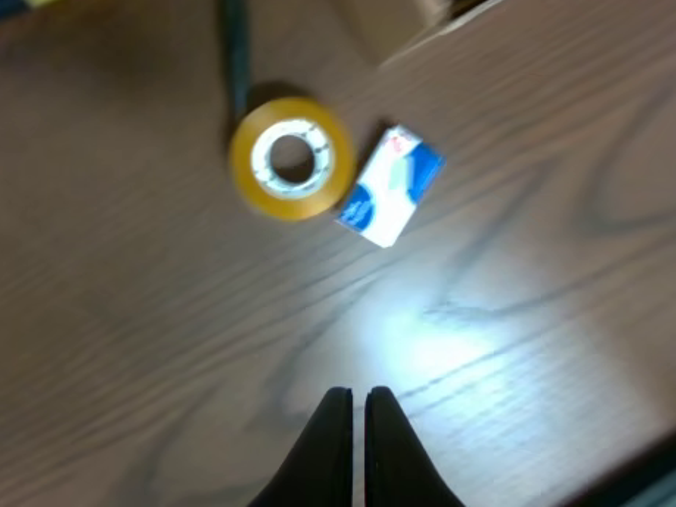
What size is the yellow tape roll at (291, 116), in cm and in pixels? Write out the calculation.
Real span ≈ 5.6 cm
Edges: (234, 181), (347, 136)
Span in pixels = sqrt((347 - 234)^2 + (181 - 136)^2) = 122 px
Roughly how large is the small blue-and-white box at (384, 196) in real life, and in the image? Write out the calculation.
Real span ≈ 5.2 cm
Edges: (362, 232), (419, 140)
Span in pixels = sqrt((419 - 362)^2 + (232 - 140)^2) = 108 px
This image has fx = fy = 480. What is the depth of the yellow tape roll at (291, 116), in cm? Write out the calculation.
Depth = focal length * real span / span in pixels = 480 * 5.6 / 122 = 22.0 cm
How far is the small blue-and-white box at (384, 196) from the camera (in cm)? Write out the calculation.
Depth = focal length * real span / span in pixels = 480 * 5.2 / 108 = 23.1 cm
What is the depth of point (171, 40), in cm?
21.7
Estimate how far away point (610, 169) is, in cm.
26.0
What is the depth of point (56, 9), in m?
0.208
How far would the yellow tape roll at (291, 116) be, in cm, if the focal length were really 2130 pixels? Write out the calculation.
Depth = focal length * real span / span in pixels = 2130 * 5.6 / 122 = 97.8 cm
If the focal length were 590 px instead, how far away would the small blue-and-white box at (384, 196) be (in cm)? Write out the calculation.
Depth = focal length * real span / span in pixels = 590 * 5.2 / 108 = 28.4 cm
